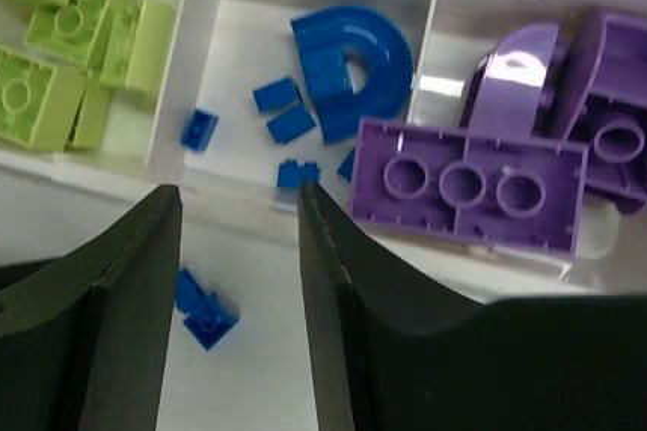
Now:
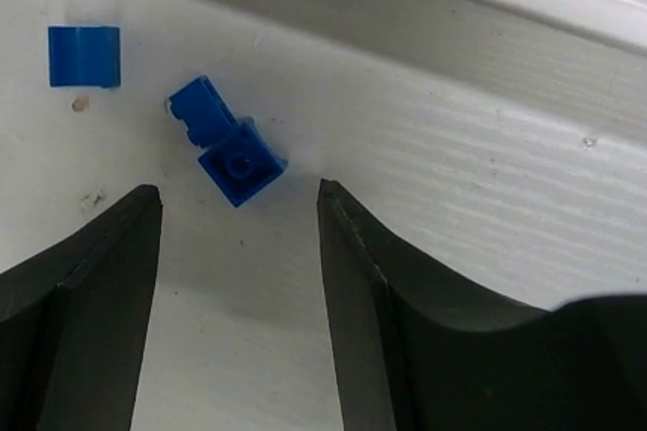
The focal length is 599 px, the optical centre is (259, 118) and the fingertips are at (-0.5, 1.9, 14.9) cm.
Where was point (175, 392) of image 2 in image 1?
out of view
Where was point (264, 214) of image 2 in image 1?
[227, 357]
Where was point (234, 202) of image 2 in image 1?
[206, 348]
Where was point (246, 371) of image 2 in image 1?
out of view
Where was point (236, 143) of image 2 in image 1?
[205, 309]
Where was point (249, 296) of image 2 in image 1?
[224, 415]
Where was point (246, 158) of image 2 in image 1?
[211, 320]
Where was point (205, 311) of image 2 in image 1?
[196, 428]
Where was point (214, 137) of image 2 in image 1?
[192, 307]
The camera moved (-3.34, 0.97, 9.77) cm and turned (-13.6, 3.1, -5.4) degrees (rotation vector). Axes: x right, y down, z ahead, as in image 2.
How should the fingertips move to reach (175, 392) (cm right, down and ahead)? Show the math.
In image 1: out of view, so can't triangulate
Estimated depth ≈ 16.8 cm
Right of the camera = (x - centre x) · depth / focal length = (175 - 259) · 16.8 / 599 = -2.4 cm
Down from the camera = (y - centre y) · depth / focal length = (392 - 118) · 16.8 / 599 = 7.7 cm
Offset = (right, down, depth) - fingertips = (-2.4, 7.7, 16.8) - (-0.5, 1.9, 14.9) = (-1.9, 5.8, 1.9) cm
If I closed now, would that point be between the fingertips? no
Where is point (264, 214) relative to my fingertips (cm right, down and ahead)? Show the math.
In image 1: (227, 357)
Lens distortion: small
Without the rotation = (227, 357) rotated by (13.6, -3.1, 5.4) degrees = (183, 200)
Shift in x = 183 - 264 = -81 px
Pixels from centre = 183 - 259 = -76 px
Depth = (focal length · move right - pixels from centre · move ahead) / shift = (599 · (-3.34) - (-76) · 9.77) / (-81) = (-2000.66 - (-742.52)) / (-81) = -1258.14 / (-81) = 15.5 cm
Right of the camera = (x - centre x) · depth / focal length = (264 - 259) · 15.5 / 599 = 0.1 cm
Down from the camera = (y - centre y) · depth / focal length = (214 - 118) · 15.5 / 599 = 2.5 cm
Offset = (right, down, depth) - fingertips = (0.1, 2.5, 15.5) - (-0.5, 1.9, 14.9) = (0.6, 0.6, 0.6) cm
If I closed now, would that point be between the fingertips? yes
